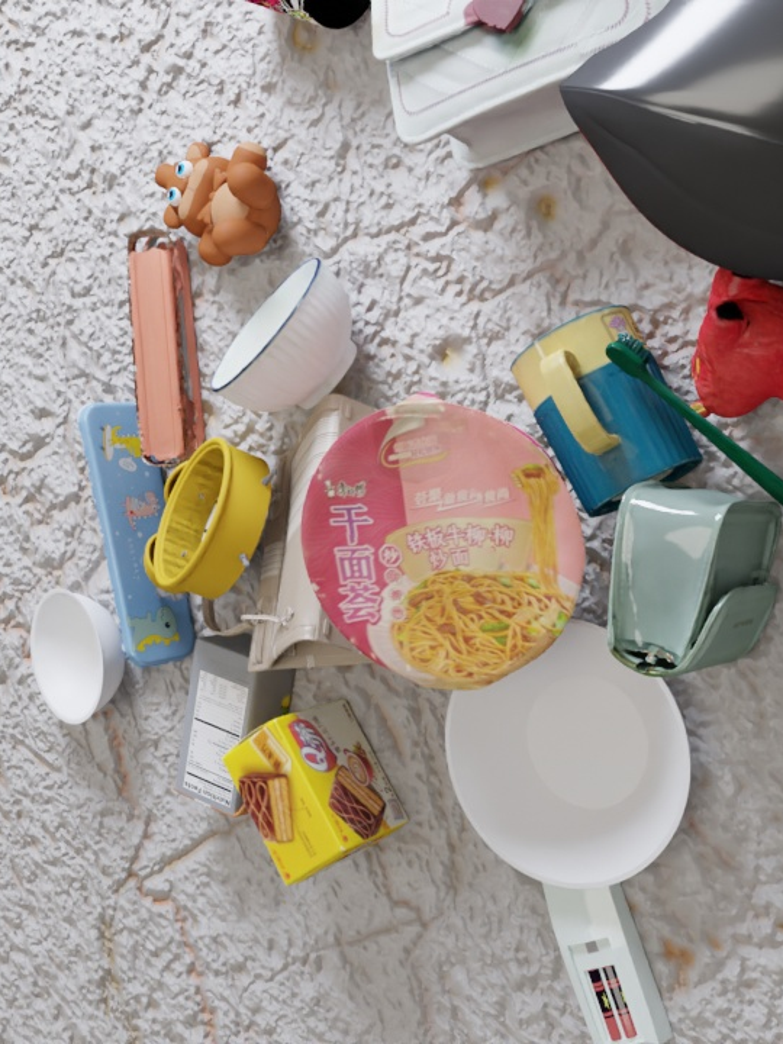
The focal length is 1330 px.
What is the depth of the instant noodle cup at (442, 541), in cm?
83.1
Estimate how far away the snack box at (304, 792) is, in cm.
94.8
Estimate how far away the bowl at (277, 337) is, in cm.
93.4
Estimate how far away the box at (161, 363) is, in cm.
103.7
